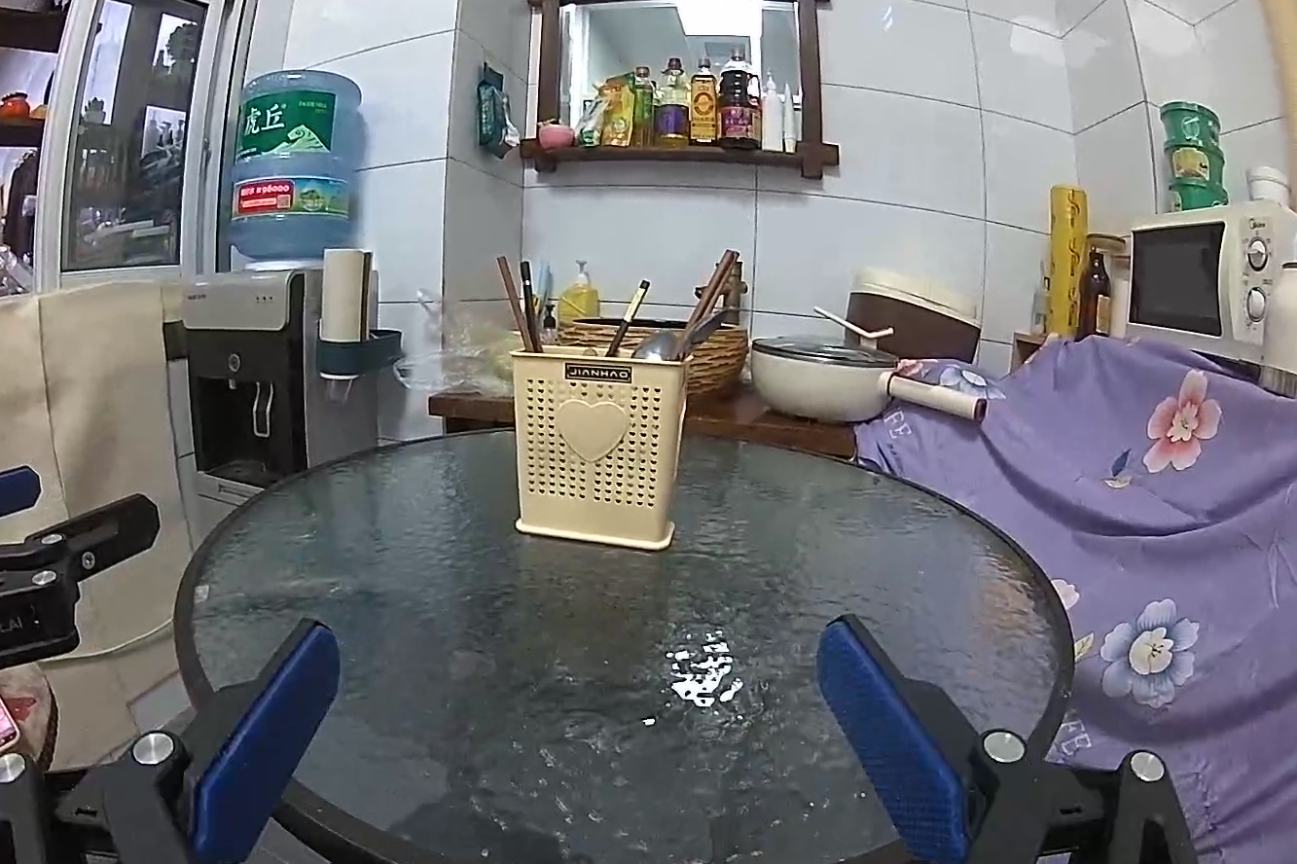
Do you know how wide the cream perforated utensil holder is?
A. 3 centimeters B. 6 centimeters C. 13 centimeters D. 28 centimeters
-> C.
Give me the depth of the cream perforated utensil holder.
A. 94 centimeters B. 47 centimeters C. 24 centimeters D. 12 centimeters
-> B.
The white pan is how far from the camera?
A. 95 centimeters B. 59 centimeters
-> A.
